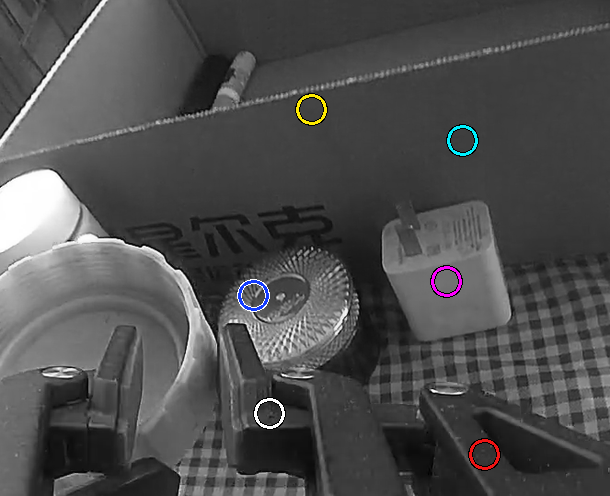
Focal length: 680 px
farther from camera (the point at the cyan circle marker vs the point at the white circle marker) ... point at the cyan circle marker
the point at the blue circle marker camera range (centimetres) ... 27.7
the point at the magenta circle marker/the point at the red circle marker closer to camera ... point at the red circle marker
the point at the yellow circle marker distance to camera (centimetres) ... 23.8
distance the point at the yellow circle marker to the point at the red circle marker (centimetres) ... 17.6
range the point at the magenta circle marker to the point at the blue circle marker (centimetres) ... 7.7
